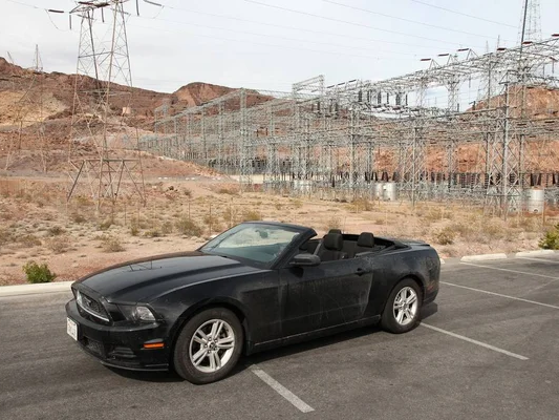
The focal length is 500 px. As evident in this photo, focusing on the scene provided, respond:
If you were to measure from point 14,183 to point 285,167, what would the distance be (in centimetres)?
3191

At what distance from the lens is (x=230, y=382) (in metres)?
4.53

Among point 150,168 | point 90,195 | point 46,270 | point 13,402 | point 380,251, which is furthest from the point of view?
point 150,168

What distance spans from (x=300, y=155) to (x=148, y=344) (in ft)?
147

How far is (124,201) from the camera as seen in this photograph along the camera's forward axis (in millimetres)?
32678

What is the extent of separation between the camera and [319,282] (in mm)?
5236

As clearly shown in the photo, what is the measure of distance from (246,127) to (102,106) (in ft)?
98.8

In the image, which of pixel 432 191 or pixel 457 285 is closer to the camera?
pixel 457 285

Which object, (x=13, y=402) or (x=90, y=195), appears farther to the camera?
(x=90, y=195)

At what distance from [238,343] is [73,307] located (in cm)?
166

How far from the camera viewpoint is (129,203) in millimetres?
31675

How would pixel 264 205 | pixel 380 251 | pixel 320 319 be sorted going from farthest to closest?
pixel 264 205 > pixel 380 251 > pixel 320 319

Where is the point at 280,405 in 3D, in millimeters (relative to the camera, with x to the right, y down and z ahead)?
(9, 1594, 4102)

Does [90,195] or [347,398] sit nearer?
[347,398]

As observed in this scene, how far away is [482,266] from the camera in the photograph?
39.5 ft

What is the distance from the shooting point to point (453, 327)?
6.62 meters

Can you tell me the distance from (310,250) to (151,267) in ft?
6.19

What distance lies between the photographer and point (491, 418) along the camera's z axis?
157 inches

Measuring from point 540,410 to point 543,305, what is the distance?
14.4 ft

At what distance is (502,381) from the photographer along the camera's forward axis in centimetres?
477

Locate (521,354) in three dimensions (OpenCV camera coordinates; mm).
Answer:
(2686, 1599, 5564)

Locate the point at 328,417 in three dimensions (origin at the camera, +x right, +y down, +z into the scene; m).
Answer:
(0.39, 1.62, 3.94)

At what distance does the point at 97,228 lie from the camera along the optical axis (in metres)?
18.5
